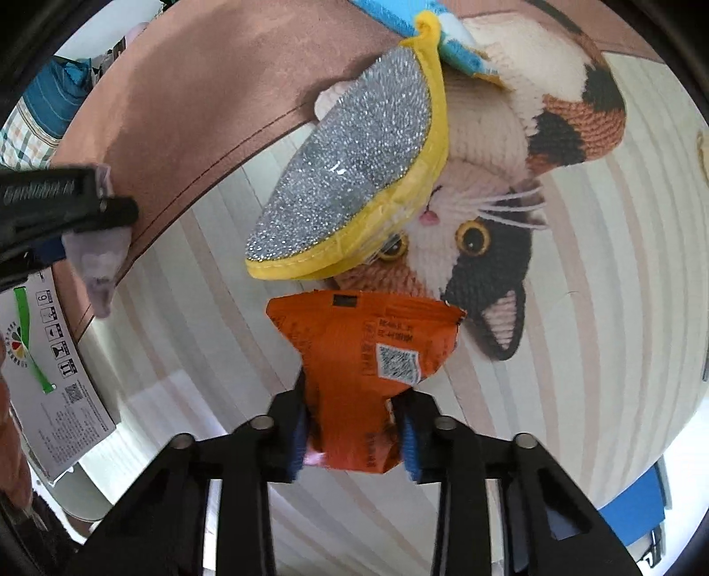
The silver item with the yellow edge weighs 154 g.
1. Camera distance of the orange snack bag at pixel (372, 354)?
93 millimeters
2. Distance, the orange snack bag at pixel (372, 354) to the spot at (180, 332)?
130 millimeters
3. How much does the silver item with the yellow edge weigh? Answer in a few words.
154 g
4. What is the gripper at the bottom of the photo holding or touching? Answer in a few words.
a small shiny wrapped packet
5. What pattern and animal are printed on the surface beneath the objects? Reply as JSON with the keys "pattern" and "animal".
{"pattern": "stripes", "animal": "cat"}
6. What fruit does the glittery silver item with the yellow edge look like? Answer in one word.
Banana
7. Between the spot at (323, 504) and the cat-print mat at pixel (576, 265), how far is it?
230 millimeters
